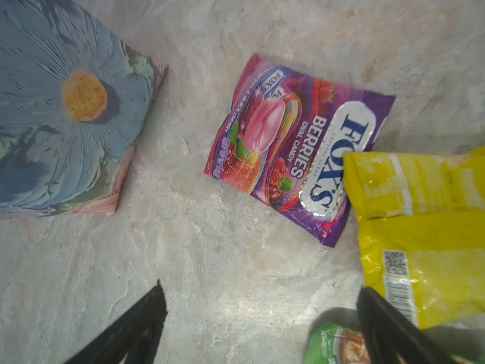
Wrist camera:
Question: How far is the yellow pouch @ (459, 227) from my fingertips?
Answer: Estimated at 13.7 centimetres.

